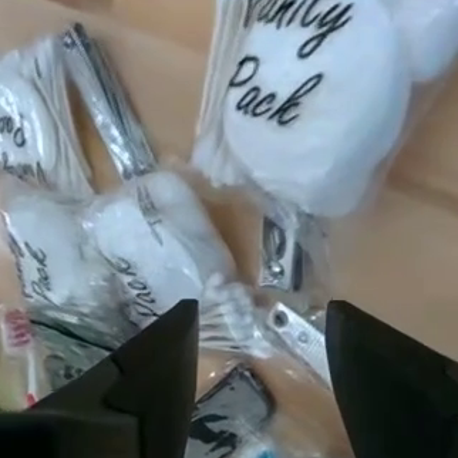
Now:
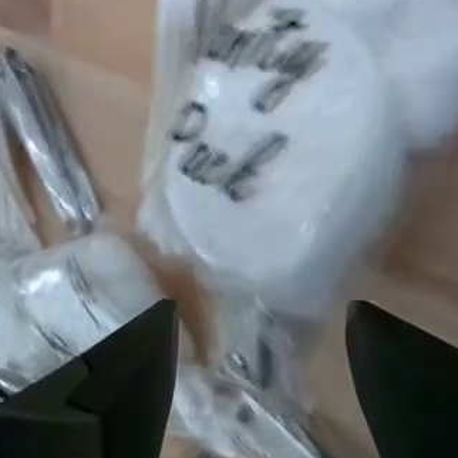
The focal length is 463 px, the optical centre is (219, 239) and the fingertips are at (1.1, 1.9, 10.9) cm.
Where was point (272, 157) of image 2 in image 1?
[311, 90]
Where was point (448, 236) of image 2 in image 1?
[442, 153]
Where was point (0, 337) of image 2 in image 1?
[62, 275]
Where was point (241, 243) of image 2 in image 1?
[285, 158]
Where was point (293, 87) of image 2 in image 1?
[327, 38]
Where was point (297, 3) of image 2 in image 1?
out of view
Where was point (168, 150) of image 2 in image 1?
[225, 94]
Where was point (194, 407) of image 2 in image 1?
[237, 316]
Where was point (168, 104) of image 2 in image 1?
[223, 59]
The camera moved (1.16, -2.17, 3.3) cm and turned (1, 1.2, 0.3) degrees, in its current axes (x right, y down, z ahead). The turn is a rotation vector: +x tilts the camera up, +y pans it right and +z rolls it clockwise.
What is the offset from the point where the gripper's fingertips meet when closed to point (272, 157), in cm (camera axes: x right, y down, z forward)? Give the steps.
In image 1: (311, 90)
Lens distortion: small
Without the rotation = (311, 90) rotated by (-1, -1.2, -0.3) degrees = (300, 99)
Parallax in y = 99 - 157 = -58 px
Pixels from centre = 99 - 239 = -140 px
Depth = (focal length * move down - pixels from centre * move ahead) / parallax = (463 * (-2.17) - (-140) * 3.3) / (-58) = (-1004.71 - (-462)) / (-58) = -542.71 / (-58) = 9.4 cm
Right of the camera = (x - centre x) * depth / focal length = (272 - 219) * 9.4 / 463 = 1.1 cm
Down from the camera = (y - centre y) * depth / focal length = (157 - 239) * 9.4 / 463 = -1.7 cm
From the fingertips = (right, down, depth) - fingertips = (1.1, -1.7, 9.4) - (1.1, 1.9, 10.9) = (0.0, -3.6, -1.5) cm
Between the fingers? no
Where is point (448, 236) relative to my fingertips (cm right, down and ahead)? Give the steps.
In image 1: (442, 153)
Lens distortion: small
Without the rotation = (442, 153) rotated by (-1, -1.2, -0.3) degrees = (429, 161)
Parallax in y = 161 - 236 = -75 px
Pixels from centre = 161 - 239 = -78 px
Depth = (focal length * move down - pixels from centre * move ahead) / parallax = (463 * (-2.17) - (-78) * 3.3) / (-75) = (-1004.71 - (-257.4)) / (-75) = -747.31 / (-75) = 10.0 cm
Right of the camera = (x - centre x) * depth / focal length = (448 - 219) * 10.0 / 463 = 4.9 cm
Down from the camera = (y - centre y) * depth / focal length = (236 - 239) * 10.0 / 463 = -0.1 cm
From the fingertips = (right, down, depth) - fingertips = (4.9, -0.1, 10.0) - (1.1, 1.9, 10.9) = (3.8, -2.0, -0.9) cm
Between the fingers? no
